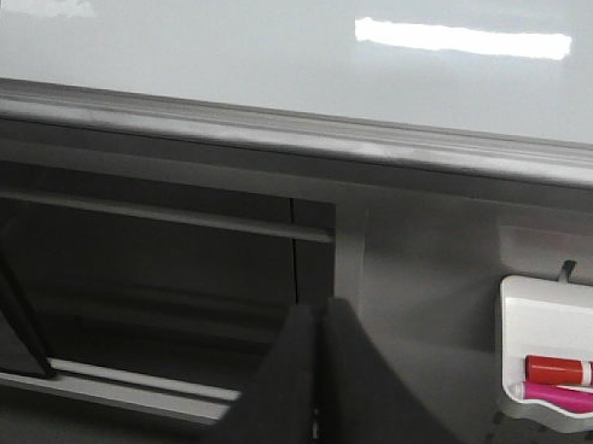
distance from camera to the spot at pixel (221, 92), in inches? approx. 11.5 in
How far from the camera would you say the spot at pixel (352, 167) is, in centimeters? approx. 28.9 cm
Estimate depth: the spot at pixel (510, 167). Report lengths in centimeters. approx. 26.9 cm
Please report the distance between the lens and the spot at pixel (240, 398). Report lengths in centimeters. approx. 8.2 cm
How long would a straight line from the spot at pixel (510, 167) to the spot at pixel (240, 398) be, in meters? approx. 0.221 m
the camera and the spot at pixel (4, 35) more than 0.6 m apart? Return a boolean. false
